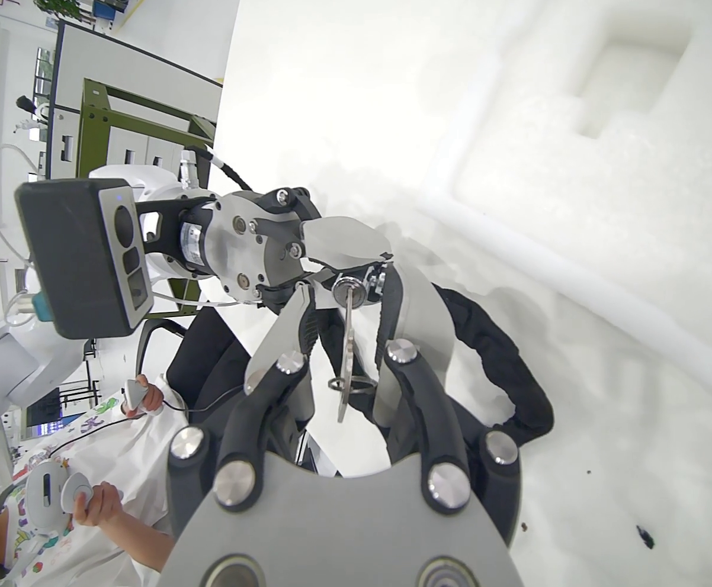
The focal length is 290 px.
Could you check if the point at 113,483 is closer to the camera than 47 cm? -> no
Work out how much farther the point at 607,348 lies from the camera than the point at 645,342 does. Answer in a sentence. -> Depth difference is 3.8 cm.
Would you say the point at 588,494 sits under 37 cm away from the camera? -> yes
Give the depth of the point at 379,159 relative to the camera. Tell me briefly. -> Roughly 25.9 cm.
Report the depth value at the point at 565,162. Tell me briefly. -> About 13.8 cm.
